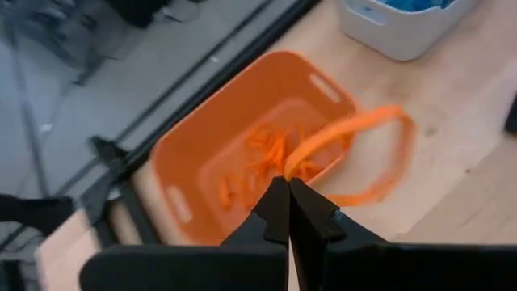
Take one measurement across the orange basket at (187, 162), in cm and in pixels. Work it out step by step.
Real size ≈ 21.1 cm
Edges: (169, 211), (316, 68)
Apparent size = √((316 − 169)² + (211 − 68)²) = 205 px
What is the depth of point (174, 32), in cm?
197.6
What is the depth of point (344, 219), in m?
0.069
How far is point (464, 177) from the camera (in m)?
0.253
